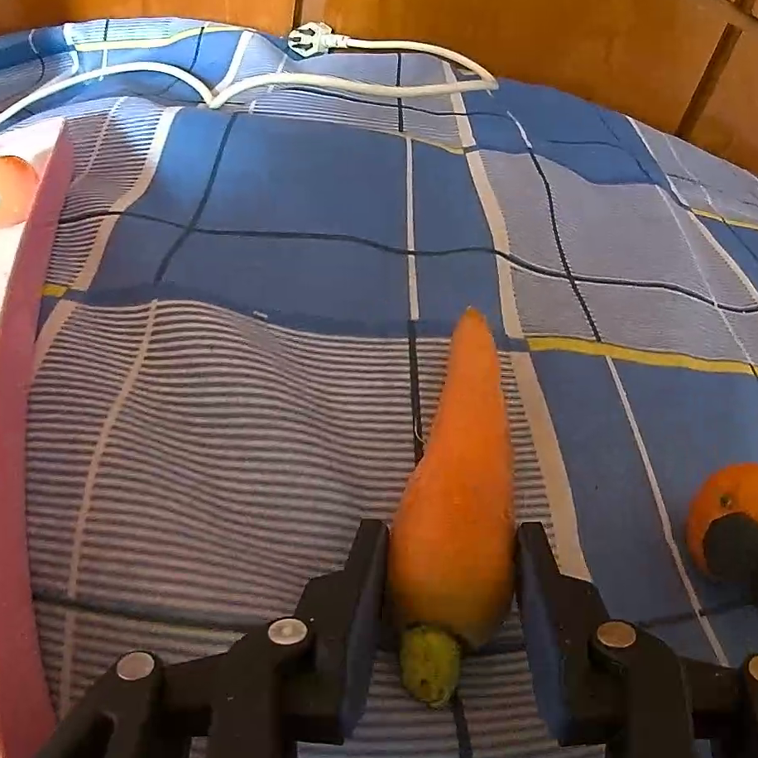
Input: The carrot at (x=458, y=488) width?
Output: 2.8 centimeters
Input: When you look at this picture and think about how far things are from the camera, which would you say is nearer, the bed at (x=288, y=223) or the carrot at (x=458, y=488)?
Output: the carrot
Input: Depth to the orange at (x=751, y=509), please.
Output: 12.5 centimeters
